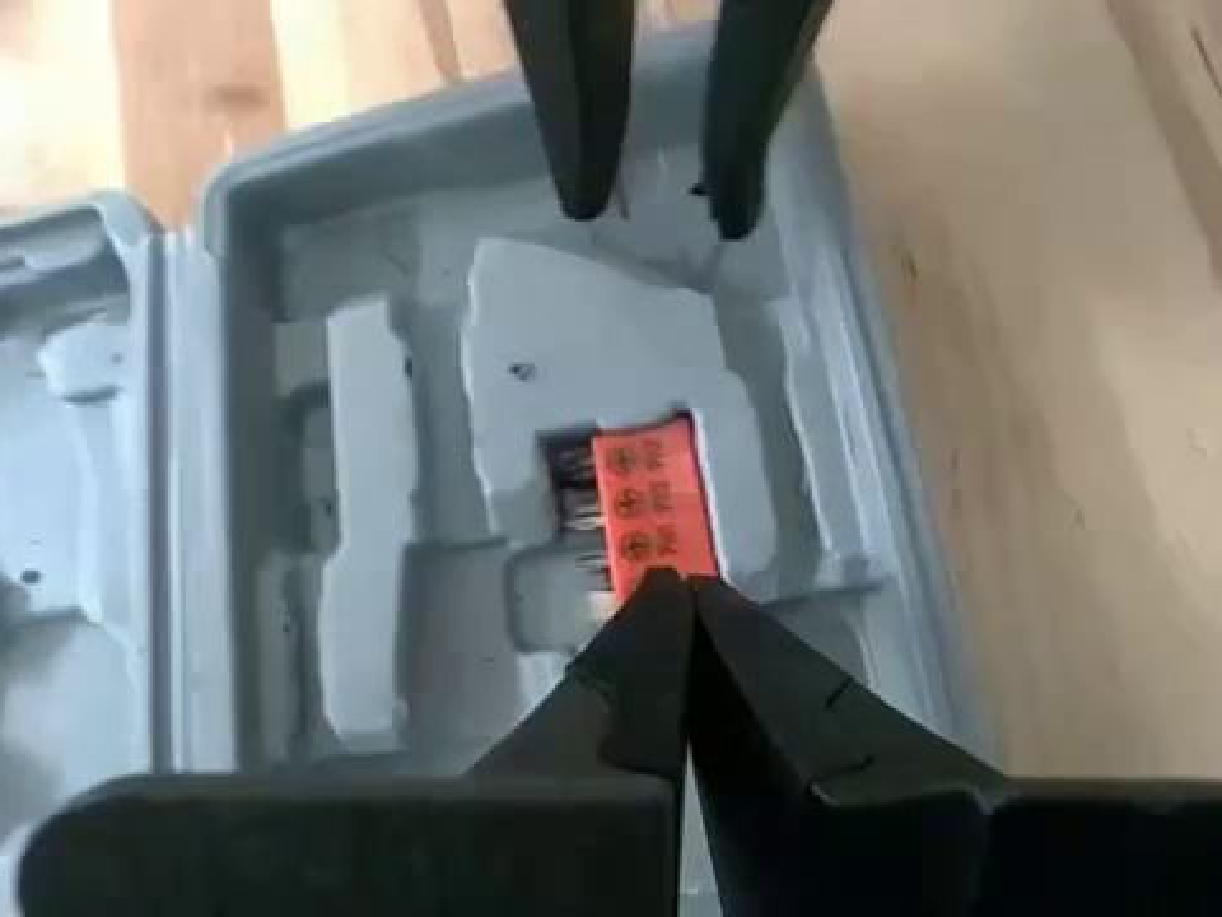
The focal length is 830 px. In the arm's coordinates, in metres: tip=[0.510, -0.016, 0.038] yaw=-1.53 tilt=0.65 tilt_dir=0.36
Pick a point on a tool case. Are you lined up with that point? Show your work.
Tool case: at (174, 546)
Spot straight below the gripper: (715, 630)
Offset right in the image ≈ -0.093 m
Offset up in the image ≈ 0.015 m
Image right, in the arm's axes = (cos(yaw), sin(yaw)) = (cos(-1.53), sin(-1.53)) = (0.041, -0.999)
Image up, in the arm's axes = (-sin(yaw), cos(yaw)) = (0.999, 0.041)
Move = offset right · image right + offset up · image up = -0.093 · (0.041, -0.999) + 0.015 · (0.999, 0.041) = (0.011, 0.094) m
Target = tip + move = (0.510, -0.016) + (0.011, 0.094) = (0.521, 0.078) m
Distance to move = √(0.011² + 0.094²) = 0.095 m
Lined up (within 0.02 m)? 0.095 ≥ 0.02, so no
